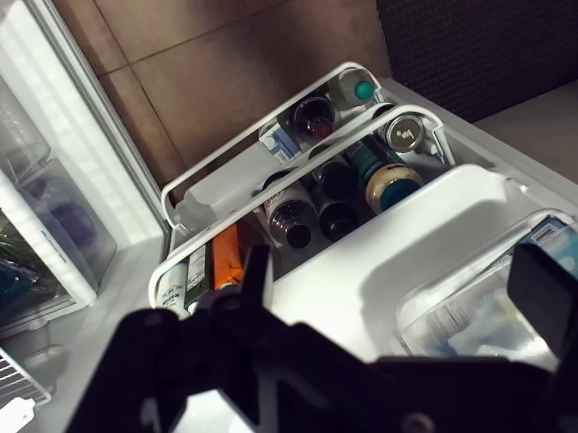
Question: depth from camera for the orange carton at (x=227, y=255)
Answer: 76.9cm

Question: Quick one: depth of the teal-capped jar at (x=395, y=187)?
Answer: 70.2cm

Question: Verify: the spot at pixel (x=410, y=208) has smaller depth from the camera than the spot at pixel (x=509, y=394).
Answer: no

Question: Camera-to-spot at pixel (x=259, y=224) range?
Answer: 85.8cm

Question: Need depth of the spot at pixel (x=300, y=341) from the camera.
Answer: 9.2cm

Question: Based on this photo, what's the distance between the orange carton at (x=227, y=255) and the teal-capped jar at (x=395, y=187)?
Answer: 30.6cm

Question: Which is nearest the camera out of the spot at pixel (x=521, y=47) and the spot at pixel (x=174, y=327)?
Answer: the spot at pixel (x=174, y=327)

